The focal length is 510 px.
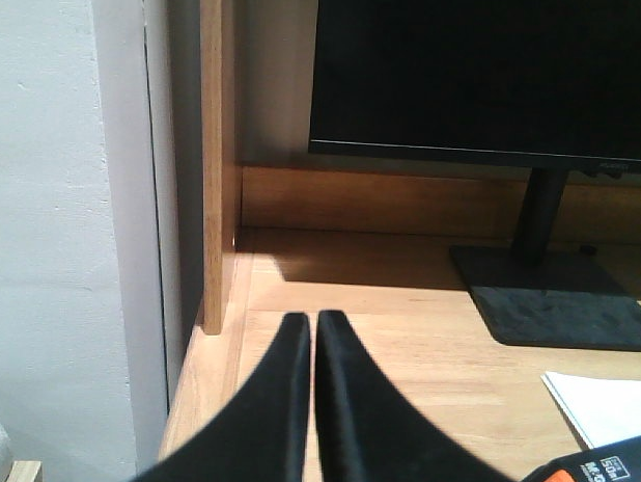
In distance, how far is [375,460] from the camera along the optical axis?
0.212ft

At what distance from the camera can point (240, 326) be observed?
464 millimetres

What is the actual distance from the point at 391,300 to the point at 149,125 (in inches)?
11.28

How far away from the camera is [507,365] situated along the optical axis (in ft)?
1.477

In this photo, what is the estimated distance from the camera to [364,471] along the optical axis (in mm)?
62

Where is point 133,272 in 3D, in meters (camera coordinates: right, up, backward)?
(-0.162, -0.027, -0.442)

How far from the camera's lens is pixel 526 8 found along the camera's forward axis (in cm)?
39.7

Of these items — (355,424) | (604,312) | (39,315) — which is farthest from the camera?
(604,312)

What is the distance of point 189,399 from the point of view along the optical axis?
0.379 m

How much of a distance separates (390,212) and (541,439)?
13.02 inches

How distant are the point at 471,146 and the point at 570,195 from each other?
279 mm

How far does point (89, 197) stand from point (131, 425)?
9.01 inches

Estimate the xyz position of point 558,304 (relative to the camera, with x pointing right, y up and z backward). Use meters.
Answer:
(0.240, -0.064, -0.530)

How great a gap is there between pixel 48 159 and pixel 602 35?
0.432 meters

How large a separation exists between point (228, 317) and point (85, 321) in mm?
119

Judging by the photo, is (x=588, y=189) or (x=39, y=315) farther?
(x=588, y=189)

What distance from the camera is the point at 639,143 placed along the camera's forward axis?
44.6 centimetres

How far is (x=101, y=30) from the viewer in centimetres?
33.9

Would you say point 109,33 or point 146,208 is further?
point 146,208

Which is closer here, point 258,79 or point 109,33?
point 109,33

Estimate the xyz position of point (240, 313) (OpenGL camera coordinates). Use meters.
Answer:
(-0.076, -0.068, -0.483)

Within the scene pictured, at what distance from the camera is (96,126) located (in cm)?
35.5

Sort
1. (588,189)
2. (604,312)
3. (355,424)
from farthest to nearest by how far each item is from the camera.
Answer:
(588,189) > (604,312) > (355,424)
